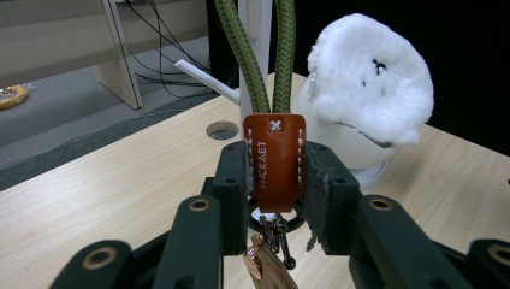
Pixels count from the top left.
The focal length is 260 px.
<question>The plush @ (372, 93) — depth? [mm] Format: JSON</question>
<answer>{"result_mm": 269}</answer>
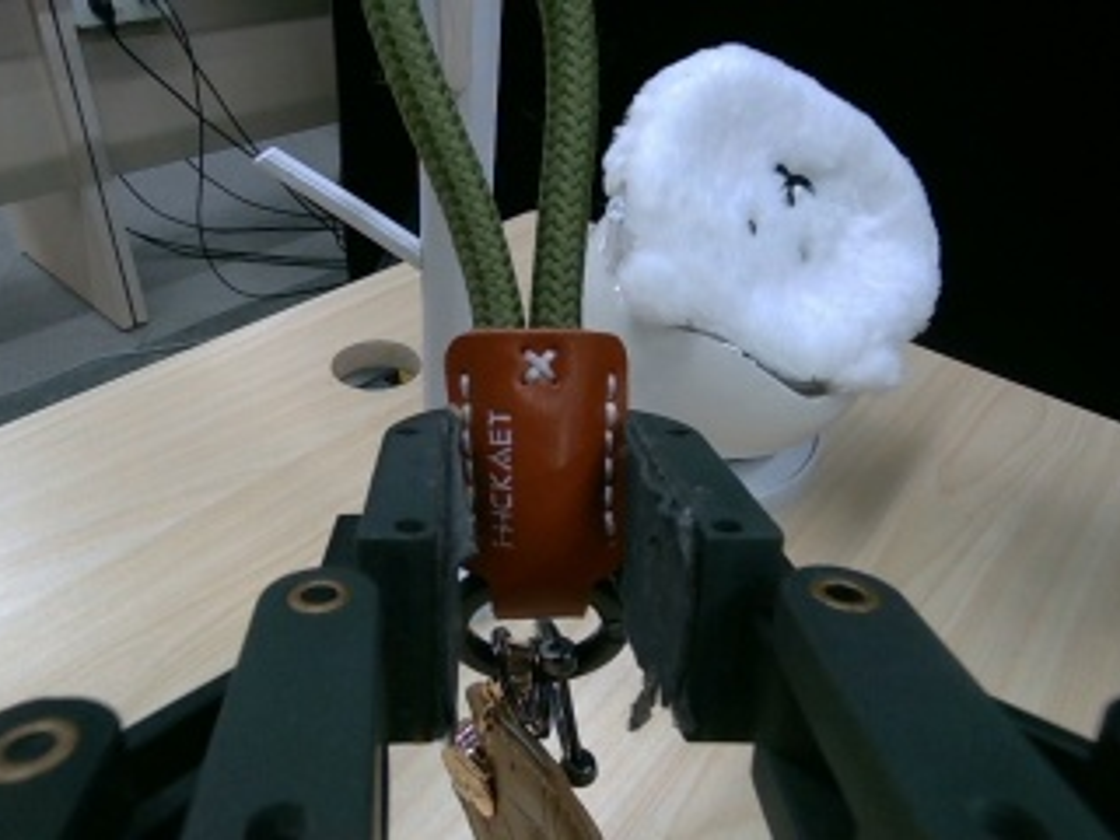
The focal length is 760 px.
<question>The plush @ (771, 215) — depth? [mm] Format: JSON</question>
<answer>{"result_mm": 297}</answer>
